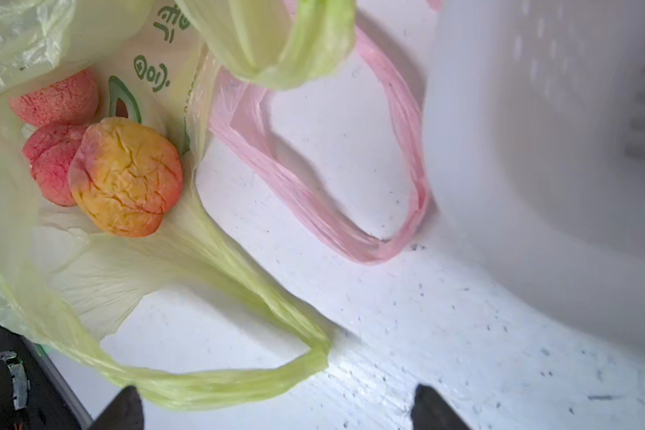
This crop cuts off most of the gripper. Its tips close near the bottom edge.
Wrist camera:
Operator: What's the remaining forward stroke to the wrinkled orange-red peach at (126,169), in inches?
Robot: About 5.9 inches, forward only.
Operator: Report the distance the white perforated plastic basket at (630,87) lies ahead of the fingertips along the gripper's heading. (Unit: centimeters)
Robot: Estimated 8.6 centimeters.
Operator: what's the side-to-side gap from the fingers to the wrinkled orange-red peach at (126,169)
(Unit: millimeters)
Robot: Close to 90 millimeters left.
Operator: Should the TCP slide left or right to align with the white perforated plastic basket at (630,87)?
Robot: Confirmed: right.
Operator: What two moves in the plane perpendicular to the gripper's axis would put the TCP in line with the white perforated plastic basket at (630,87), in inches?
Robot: It's 5.3 inches right and 2.0 inches up.
